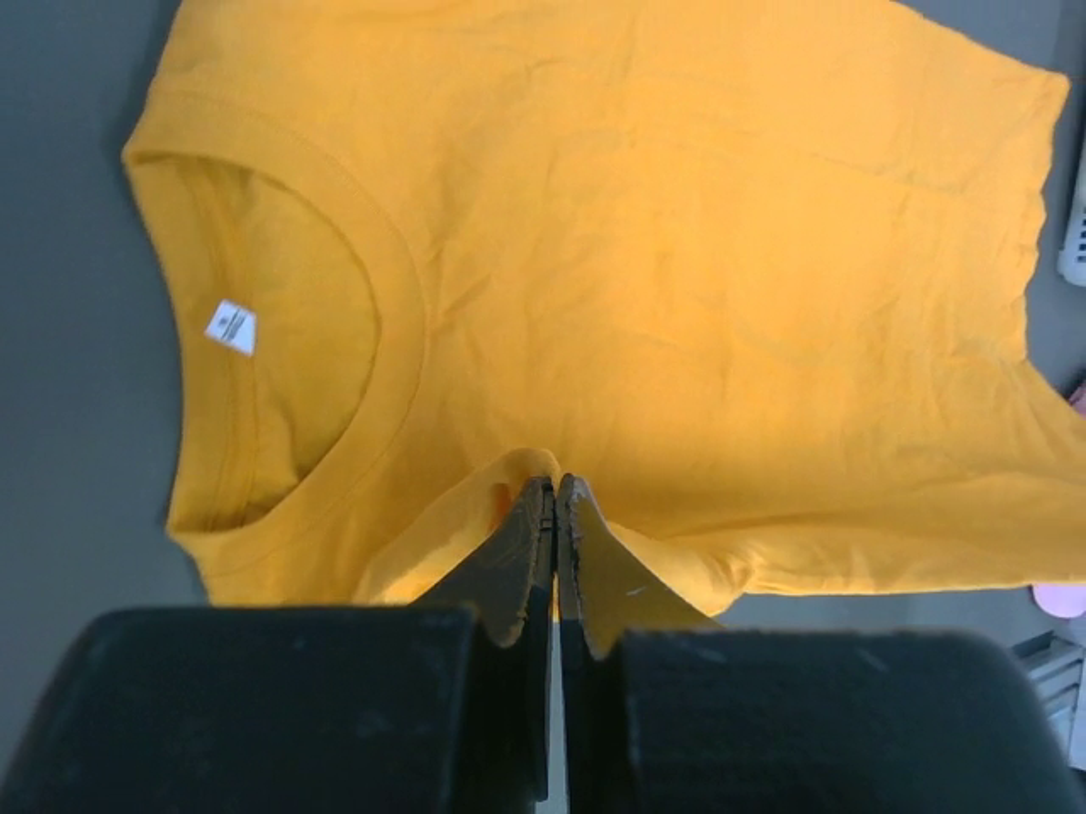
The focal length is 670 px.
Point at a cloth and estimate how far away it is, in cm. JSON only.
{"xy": [699, 255], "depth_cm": 36.6}
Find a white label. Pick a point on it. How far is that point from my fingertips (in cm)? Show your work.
Where the fingertips would meet: pixel (555, 493), depth ≈ 14.9 cm
White label: pixel (231, 326), depth ≈ 23.8 cm
Forward = object depth - fingertip depth = 23.8 - 14.9 = 8.9 cm
Right of the fingertips ≈ -11.6 cm
Down from the fingertips ≈ -4.9 cm
Distance = √(forward² + right² + down²) = √(8.9² + (-11.6)² + (-4.9)²) = 15.4 cm
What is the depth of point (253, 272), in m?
0.247
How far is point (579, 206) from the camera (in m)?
0.317
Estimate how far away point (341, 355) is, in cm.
26.1
